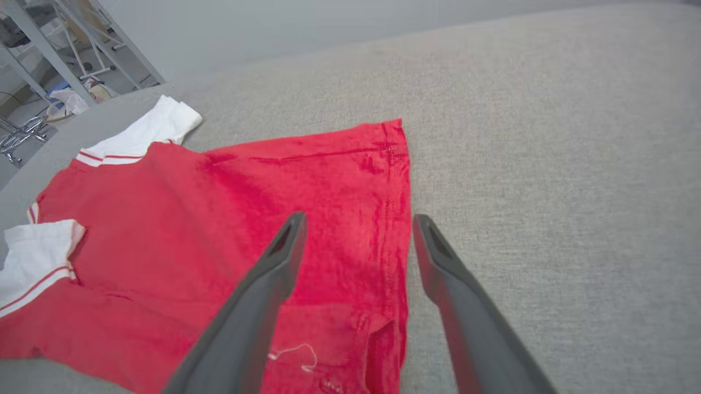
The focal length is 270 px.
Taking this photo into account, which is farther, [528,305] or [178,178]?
[178,178]

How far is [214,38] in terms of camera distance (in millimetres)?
623

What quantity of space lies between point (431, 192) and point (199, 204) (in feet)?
0.62

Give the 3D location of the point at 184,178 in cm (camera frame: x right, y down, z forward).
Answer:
(-14.8, -1.6, 24.1)

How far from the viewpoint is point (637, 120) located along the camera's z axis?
0.622ft

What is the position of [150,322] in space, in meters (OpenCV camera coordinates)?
(-0.143, 0.091, 0.191)

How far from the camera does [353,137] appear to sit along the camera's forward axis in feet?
0.77

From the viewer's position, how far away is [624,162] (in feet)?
0.57

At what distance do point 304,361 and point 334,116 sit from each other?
0.21 m

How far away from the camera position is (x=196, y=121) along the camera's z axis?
0.32 meters

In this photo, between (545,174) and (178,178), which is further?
(178,178)

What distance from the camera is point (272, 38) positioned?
1.950ft

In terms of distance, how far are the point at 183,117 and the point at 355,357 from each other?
32.6 cm

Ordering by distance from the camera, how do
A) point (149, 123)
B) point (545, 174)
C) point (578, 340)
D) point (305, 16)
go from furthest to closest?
point (305, 16), point (149, 123), point (545, 174), point (578, 340)

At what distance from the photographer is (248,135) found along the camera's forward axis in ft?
0.95

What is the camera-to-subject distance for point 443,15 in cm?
49.3

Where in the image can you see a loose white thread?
[315, 356]

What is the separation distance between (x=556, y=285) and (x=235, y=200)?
0.23 metres
